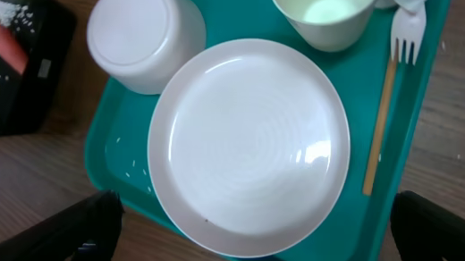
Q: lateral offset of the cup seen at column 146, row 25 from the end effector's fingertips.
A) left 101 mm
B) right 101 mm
A
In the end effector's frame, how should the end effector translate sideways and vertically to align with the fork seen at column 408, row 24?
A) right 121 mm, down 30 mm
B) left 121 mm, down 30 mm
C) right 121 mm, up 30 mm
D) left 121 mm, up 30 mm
C
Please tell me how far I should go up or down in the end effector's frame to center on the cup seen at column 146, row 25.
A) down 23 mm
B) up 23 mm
B
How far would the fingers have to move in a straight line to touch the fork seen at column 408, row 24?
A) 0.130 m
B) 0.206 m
B
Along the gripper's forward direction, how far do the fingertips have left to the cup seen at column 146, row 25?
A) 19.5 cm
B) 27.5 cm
A
